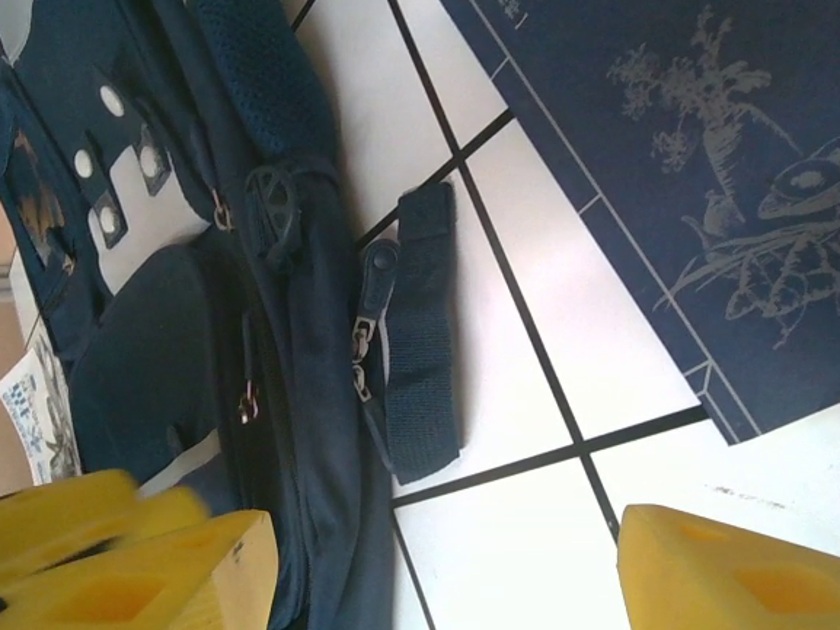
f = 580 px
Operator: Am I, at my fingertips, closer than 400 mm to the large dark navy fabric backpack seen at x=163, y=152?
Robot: Yes.
